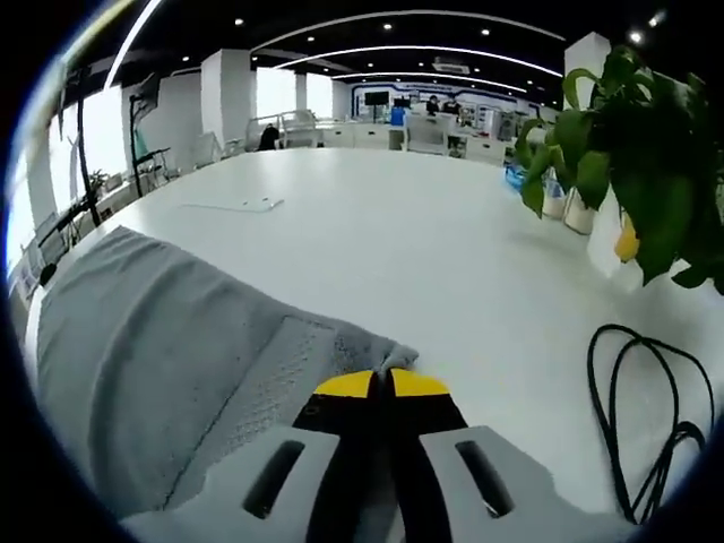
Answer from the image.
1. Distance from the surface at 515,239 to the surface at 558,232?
11.4 cm
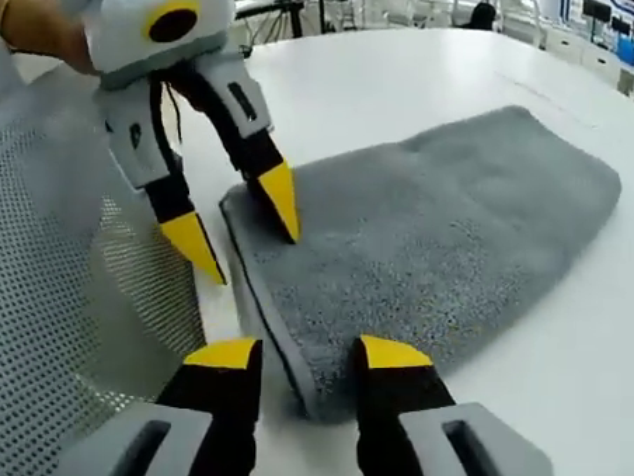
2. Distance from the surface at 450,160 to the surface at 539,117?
25.1 cm
